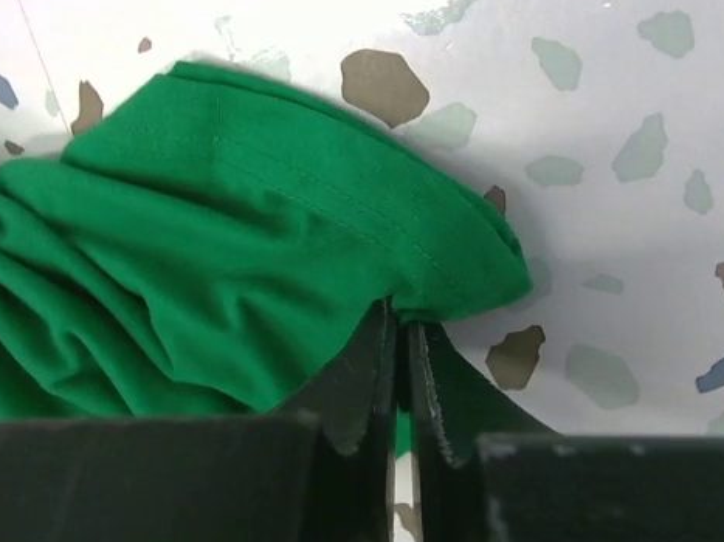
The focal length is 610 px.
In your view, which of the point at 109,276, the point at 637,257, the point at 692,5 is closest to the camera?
the point at 692,5

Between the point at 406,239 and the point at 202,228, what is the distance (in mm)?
53

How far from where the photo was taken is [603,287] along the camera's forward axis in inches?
4.99

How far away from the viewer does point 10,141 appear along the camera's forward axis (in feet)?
0.634

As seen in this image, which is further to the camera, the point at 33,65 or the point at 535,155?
the point at 33,65

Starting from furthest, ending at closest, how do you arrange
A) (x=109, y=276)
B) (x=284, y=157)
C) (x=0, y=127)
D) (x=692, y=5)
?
(x=0, y=127), (x=109, y=276), (x=284, y=157), (x=692, y=5)

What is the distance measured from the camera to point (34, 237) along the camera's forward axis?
6.63 inches

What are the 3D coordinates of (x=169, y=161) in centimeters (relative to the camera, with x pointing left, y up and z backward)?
(4.7, 2.7, -15.4)

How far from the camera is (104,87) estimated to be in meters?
0.167

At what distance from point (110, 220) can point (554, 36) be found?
0.391ft

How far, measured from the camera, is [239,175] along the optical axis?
0.484ft

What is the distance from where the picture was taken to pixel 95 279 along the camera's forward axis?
0.168 meters

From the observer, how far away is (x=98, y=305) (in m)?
0.171

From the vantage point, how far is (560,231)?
0.414 feet

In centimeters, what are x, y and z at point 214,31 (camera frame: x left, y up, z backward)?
(3.5, 5.7, -14.4)

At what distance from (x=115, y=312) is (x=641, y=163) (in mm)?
136

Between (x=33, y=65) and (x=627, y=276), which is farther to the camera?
(x=33, y=65)

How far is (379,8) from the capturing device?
124mm

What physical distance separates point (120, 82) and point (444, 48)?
9.1 centimetres

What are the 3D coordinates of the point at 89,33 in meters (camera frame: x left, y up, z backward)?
(0.071, 0.063, -0.162)

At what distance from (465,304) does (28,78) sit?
0.141 meters

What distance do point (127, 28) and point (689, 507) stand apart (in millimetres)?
164

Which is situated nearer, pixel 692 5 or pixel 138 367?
pixel 692 5
